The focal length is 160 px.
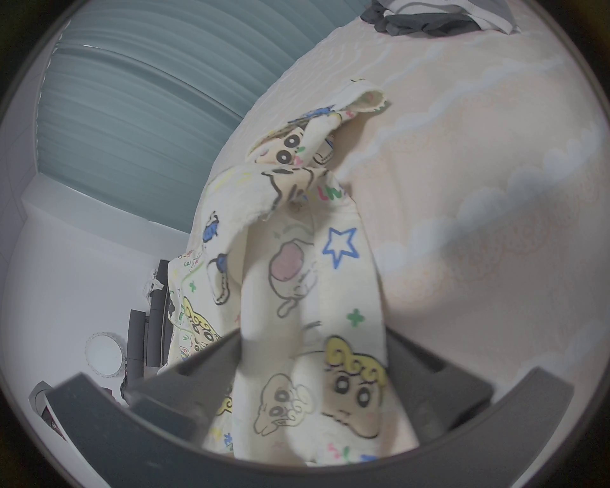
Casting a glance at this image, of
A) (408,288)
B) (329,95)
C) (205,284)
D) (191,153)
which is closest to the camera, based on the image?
(408,288)

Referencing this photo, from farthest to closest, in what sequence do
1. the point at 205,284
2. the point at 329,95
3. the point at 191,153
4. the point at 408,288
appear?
the point at 191,153
the point at 329,95
the point at 205,284
the point at 408,288

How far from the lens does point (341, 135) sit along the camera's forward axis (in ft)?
0.409

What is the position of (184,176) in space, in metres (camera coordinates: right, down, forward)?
(-1.201, -0.680, 1.345)

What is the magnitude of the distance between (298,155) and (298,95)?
0.274 m

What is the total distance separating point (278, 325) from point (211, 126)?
61.35 inches

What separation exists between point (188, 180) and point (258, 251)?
187.1 centimetres

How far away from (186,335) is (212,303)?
0.827 ft

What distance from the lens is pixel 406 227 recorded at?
70 millimetres

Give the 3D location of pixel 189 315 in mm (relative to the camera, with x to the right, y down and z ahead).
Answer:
(-81, 50, 95)

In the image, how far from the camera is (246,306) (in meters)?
0.077

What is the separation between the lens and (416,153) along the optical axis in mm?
74

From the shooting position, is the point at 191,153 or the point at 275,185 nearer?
the point at 275,185

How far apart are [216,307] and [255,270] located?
0.100 ft

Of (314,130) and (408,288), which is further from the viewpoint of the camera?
(314,130)

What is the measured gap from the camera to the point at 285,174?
0.078m

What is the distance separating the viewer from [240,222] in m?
0.069

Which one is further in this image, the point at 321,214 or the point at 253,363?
the point at 321,214

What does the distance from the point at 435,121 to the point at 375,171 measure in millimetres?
52

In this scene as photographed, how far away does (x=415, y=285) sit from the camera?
0.197 feet

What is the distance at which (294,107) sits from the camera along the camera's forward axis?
0.235 m

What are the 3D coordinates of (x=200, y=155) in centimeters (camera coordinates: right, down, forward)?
(-94.1, -80.0, 122.5)

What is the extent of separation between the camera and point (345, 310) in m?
0.076
